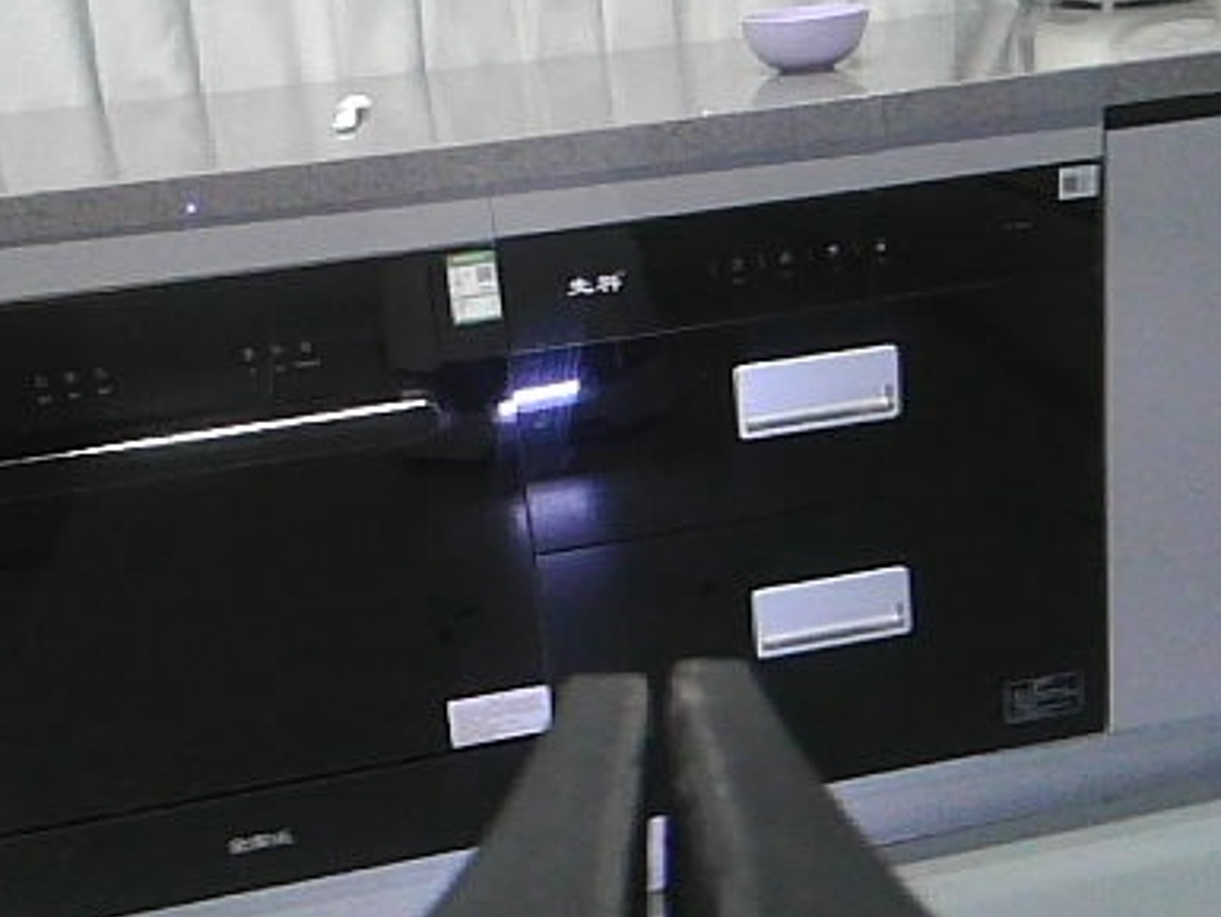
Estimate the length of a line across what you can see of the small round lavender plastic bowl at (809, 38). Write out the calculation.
True size ≈ 11.1 cm
Opposite edges: (746, 38), (857, 38)
Size in the image = 857 - 746 = 111 px
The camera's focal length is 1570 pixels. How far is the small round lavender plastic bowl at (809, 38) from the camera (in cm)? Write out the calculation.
Distance = focal length · true size / size in the image = 1570 · 11.1 / 111 = 157.0 cm
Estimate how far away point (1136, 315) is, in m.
1.55
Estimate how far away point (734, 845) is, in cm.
9.2
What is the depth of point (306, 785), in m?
1.52
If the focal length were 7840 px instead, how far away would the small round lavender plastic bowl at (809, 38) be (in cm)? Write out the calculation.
Distance = focal length · true size / size in the image = 7840 · 11.1 / 111 = 784.0 cm
